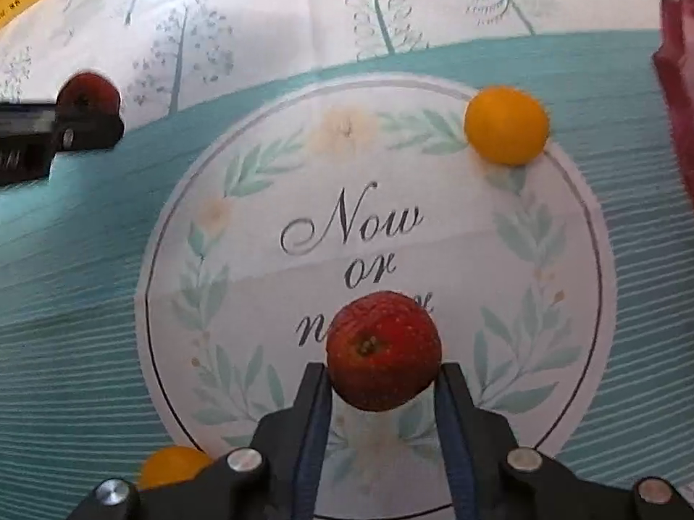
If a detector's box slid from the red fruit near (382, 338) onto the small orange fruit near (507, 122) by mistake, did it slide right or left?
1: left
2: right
2
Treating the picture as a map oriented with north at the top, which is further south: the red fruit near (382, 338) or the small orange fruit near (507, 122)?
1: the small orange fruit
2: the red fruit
2
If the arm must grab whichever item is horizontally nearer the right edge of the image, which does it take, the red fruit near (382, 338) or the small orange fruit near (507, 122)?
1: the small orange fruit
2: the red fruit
1
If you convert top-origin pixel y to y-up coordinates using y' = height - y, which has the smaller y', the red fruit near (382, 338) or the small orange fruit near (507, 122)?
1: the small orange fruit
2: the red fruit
2
